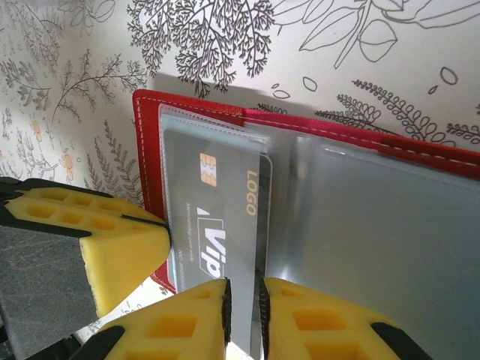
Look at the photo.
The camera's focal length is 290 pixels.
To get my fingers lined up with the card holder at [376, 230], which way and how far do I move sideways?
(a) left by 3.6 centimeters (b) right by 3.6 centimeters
b
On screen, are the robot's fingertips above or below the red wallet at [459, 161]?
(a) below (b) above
a
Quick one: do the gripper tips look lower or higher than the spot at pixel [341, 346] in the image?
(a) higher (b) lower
a
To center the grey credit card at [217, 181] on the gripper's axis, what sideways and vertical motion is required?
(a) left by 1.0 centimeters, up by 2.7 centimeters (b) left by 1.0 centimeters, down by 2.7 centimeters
a
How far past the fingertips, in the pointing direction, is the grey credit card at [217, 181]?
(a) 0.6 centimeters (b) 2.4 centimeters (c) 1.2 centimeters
b
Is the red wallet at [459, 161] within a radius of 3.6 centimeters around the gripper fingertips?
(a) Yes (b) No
b
